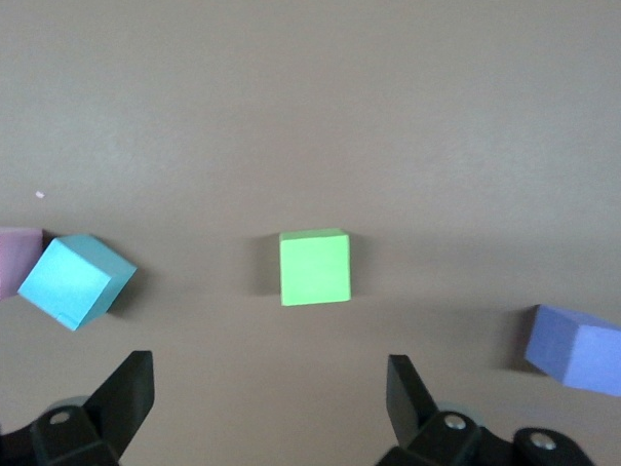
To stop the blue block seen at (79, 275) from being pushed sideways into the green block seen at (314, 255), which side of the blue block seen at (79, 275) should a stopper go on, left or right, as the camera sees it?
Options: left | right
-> right
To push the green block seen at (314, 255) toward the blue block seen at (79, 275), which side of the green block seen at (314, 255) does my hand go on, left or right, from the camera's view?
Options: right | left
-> right
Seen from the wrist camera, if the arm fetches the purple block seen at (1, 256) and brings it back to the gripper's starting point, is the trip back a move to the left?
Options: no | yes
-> no
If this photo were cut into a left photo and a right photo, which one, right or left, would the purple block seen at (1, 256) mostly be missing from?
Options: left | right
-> right
